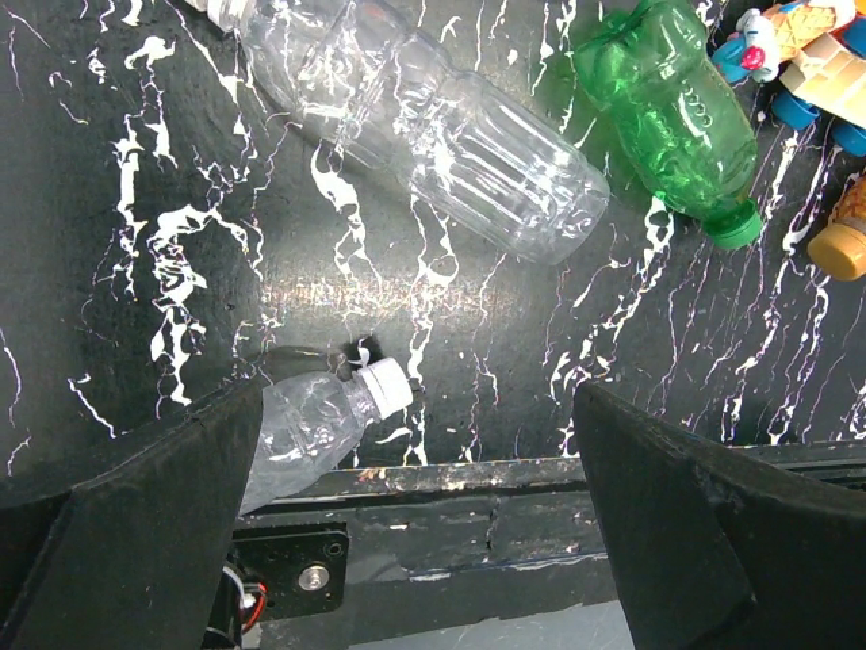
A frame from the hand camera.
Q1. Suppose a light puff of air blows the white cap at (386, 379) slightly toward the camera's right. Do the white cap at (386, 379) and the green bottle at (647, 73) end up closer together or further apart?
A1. Closer together.

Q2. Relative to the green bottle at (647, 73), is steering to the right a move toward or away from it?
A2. Toward.

